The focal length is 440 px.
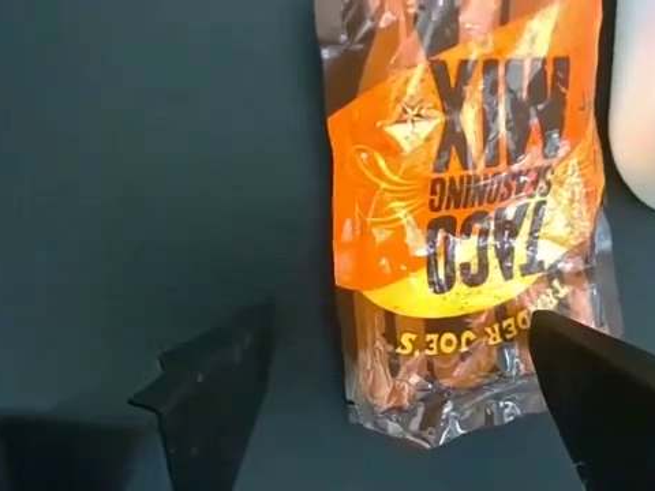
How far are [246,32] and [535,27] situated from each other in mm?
64

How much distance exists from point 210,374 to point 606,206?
0.105m

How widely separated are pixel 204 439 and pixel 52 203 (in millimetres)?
67

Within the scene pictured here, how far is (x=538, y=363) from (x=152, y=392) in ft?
0.267

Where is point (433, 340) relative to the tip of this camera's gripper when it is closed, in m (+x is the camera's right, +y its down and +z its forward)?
(0.003, 0.002, -0.013)

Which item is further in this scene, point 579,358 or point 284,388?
point 284,388

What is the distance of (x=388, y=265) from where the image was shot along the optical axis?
9.3cm

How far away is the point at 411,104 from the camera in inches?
3.40

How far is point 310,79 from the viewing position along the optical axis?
106mm

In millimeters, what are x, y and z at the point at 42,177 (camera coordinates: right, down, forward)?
(-64, -15, 104)

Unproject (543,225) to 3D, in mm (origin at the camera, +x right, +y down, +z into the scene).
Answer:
(49, -4, 96)

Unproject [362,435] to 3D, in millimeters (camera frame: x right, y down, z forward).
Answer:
(9, 48, 111)

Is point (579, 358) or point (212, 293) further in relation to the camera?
point (212, 293)

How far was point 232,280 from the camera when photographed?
0.353ft

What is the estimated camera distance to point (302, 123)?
10.6cm

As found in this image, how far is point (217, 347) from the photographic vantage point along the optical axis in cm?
8.1

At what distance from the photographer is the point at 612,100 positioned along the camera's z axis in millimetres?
104

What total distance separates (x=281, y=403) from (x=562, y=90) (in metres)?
0.096

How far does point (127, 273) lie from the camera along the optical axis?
0.106m

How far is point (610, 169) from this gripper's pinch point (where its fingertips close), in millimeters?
68

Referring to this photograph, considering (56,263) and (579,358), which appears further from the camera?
(56,263)

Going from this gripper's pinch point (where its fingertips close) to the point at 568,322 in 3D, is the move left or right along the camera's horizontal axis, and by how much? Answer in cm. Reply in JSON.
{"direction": "right", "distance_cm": 3.3}

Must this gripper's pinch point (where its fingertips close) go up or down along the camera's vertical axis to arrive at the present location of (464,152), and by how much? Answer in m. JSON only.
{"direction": "up", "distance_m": 0.038}

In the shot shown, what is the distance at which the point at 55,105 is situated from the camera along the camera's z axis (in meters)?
0.103

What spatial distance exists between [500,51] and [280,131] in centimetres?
5.1
